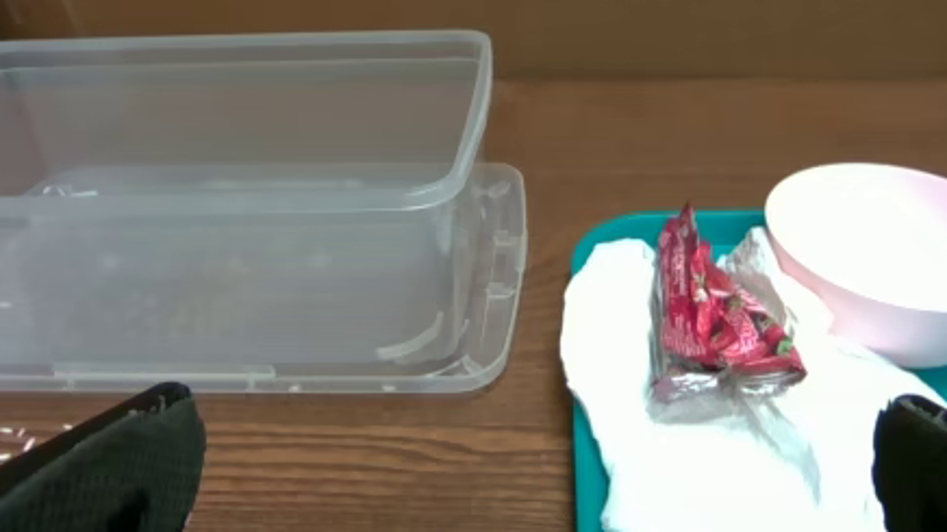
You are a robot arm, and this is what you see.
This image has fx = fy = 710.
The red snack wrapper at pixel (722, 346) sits 22.1 cm from the gripper's fingertips.
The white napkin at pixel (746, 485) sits 19.3 cm from the gripper's fingertips.
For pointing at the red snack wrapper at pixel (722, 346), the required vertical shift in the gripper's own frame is down.
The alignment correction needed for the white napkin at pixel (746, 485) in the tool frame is 7.4 cm to the right and 14.2 cm down.
